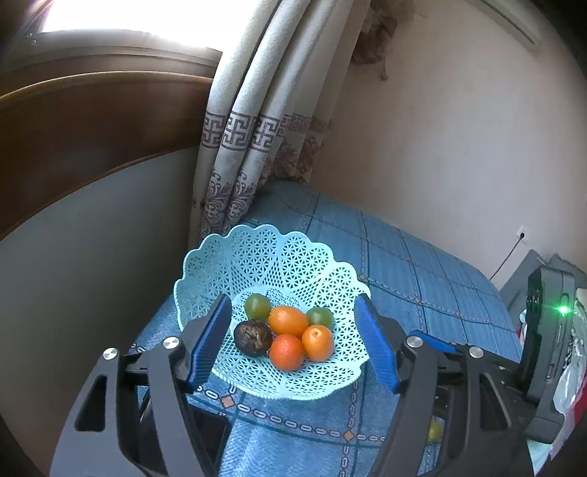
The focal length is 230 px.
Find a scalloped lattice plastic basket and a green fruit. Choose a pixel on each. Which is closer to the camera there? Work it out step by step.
Scalloped lattice plastic basket: pixel (290, 269), depth ≈ 30.5 cm
Green fruit: pixel (257, 307), depth ≈ 23.0 cm
Compare the depths: 23.0 < 30.5
Answer: green fruit
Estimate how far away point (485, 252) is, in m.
1.10
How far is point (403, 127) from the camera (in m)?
0.96
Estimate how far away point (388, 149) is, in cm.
103.7
